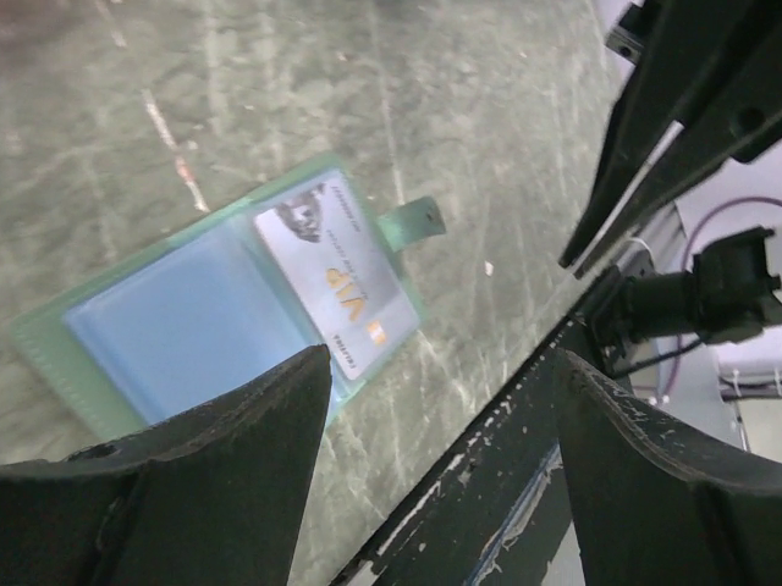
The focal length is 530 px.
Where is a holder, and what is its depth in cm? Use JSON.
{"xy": [177, 336], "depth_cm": 19.4}
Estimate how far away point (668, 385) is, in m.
0.597
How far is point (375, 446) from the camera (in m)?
0.265
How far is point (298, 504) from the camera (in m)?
0.121
